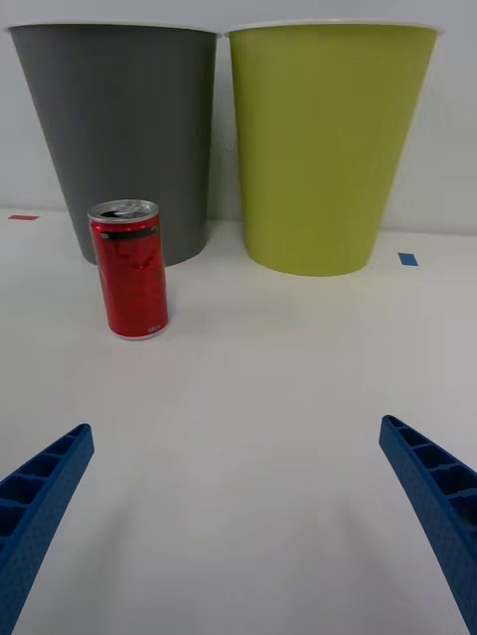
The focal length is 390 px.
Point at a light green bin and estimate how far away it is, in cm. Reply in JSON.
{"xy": [322, 133], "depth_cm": 34.8}
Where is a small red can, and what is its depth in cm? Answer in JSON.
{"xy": [128, 250], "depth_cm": 28.2}
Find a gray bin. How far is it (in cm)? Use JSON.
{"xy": [103, 111], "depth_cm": 34.5}
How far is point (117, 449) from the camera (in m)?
0.23
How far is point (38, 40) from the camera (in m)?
0.32
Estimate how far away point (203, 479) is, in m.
0.22
